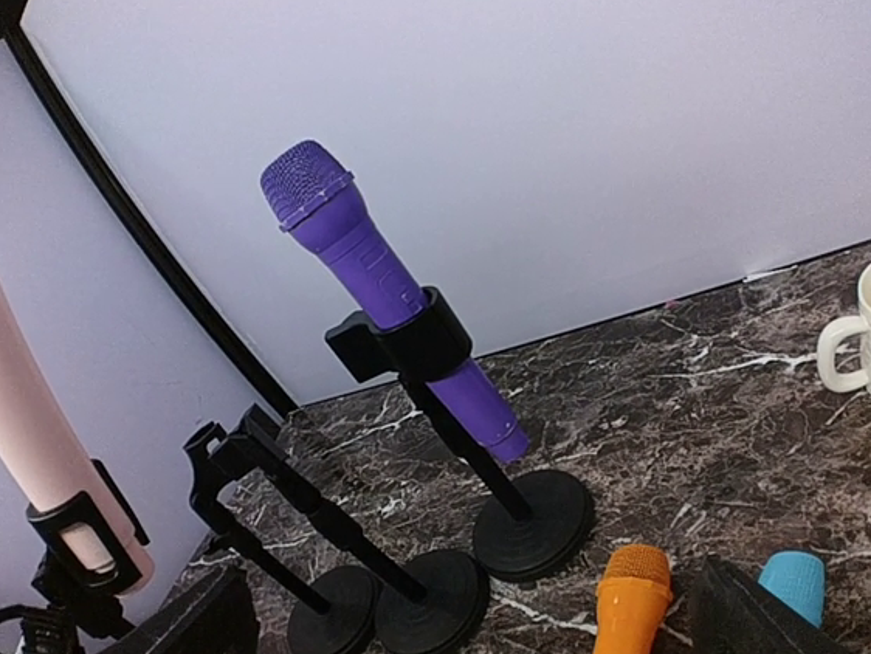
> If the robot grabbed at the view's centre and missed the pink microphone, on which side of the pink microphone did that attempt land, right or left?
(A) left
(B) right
B
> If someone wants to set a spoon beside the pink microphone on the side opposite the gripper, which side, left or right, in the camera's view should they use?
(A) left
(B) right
A
